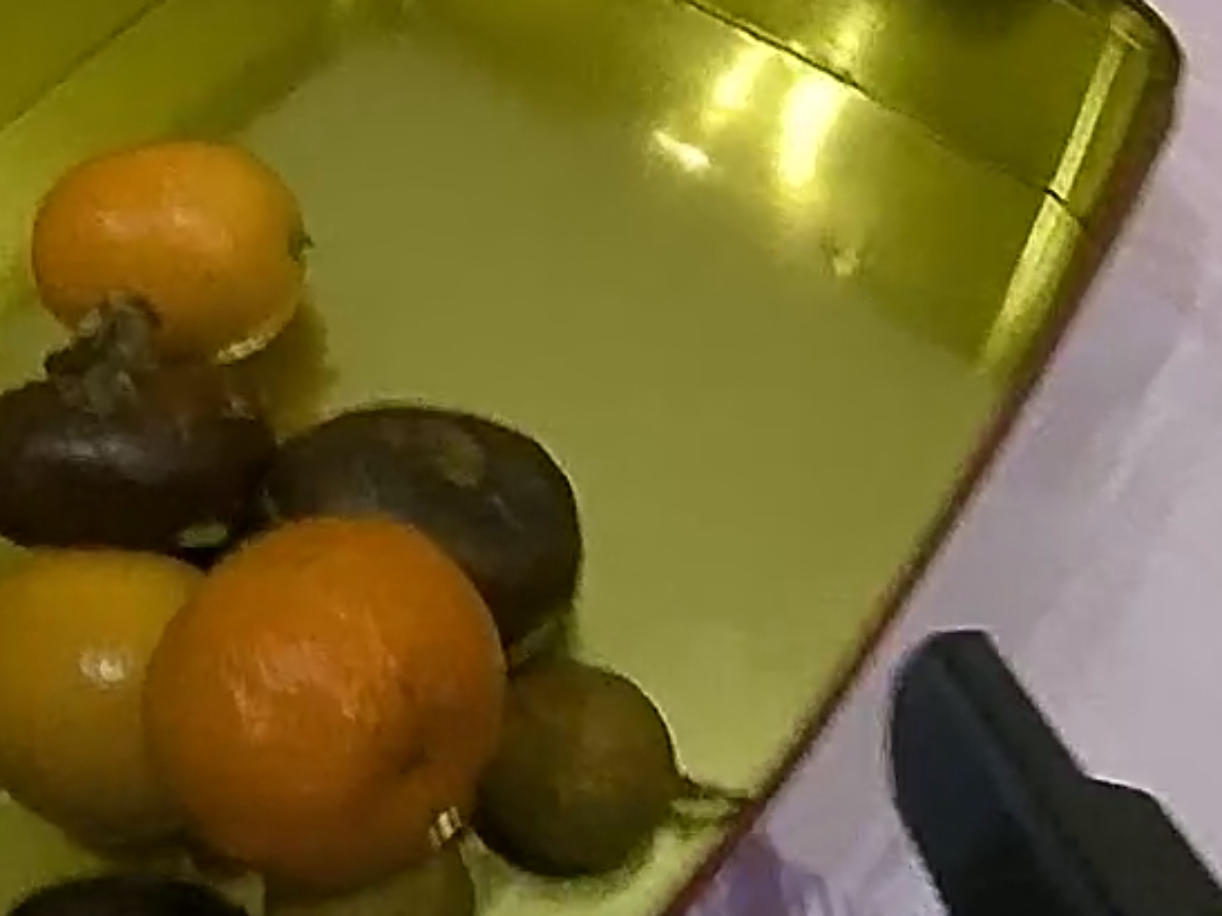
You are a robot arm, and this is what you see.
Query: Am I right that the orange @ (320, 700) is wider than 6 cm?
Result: No
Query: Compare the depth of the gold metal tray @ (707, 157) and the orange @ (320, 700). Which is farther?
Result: The gold metal tray
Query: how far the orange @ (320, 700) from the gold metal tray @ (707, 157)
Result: 13.6 cm
